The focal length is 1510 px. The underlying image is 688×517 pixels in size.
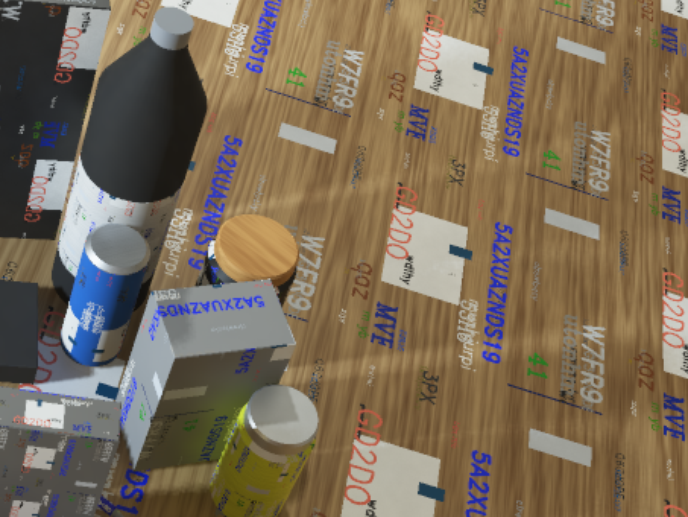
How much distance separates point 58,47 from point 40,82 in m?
0.04

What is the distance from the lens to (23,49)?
1163 mm

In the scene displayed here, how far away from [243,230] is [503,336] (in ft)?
1.05

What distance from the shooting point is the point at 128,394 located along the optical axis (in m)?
1.21

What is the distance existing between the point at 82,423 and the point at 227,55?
0.64m

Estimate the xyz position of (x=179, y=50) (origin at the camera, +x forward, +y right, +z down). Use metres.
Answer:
(1.119, -0.122, -0.155)

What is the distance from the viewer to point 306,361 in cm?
134.7

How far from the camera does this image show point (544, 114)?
166.9cm

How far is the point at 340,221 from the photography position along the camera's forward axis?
4.828 ft

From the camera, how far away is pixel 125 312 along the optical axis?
4.016 feet

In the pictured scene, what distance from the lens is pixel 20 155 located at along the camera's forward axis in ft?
4.12

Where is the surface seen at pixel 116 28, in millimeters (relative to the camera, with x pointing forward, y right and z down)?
(1554, -237, -240)

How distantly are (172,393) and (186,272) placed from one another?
246 mm

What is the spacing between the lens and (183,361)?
1.11 m
